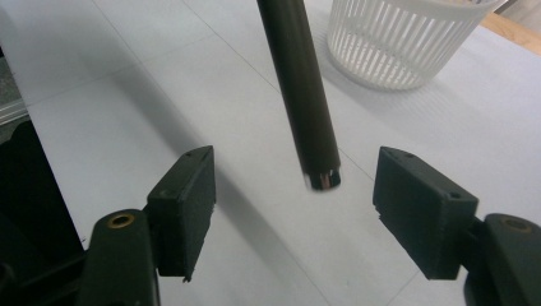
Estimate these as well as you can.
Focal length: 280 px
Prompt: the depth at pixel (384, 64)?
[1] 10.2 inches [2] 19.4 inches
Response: [1]

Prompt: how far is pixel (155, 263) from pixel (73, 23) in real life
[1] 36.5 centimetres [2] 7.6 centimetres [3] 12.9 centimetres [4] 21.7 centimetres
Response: [1]

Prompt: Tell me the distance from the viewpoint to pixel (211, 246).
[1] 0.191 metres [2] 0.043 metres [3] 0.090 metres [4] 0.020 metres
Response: [1]

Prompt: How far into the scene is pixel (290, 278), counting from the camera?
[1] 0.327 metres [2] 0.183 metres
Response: [2]

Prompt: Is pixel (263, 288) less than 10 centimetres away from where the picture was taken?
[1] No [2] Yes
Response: [1]

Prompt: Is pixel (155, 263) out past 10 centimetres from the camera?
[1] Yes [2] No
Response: [2]

